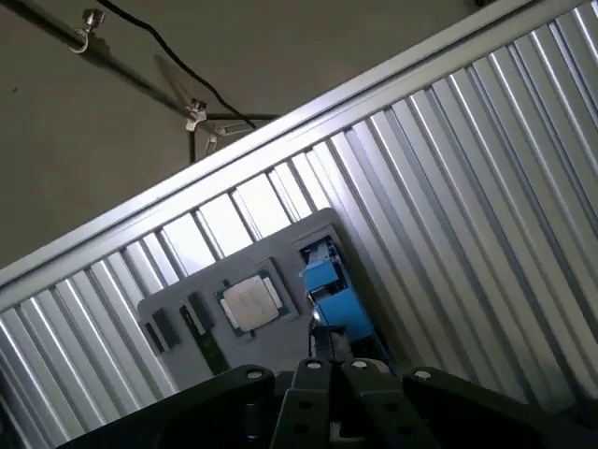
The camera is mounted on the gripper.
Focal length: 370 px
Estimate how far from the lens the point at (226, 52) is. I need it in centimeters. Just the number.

111.4

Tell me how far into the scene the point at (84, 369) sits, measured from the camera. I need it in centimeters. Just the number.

35.4

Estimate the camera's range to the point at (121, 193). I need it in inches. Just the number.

45.6

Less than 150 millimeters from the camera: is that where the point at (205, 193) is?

No

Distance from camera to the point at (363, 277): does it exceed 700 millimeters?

No

